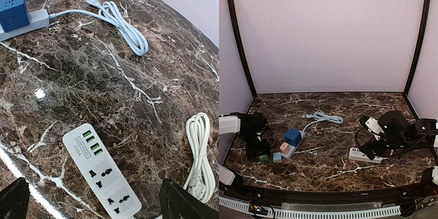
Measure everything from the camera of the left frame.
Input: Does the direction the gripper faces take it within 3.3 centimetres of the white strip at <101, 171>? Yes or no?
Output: No.
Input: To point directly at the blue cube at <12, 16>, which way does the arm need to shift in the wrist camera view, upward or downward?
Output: Up.
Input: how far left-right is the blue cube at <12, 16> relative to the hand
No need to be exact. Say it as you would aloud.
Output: Sixteen centimetres left.
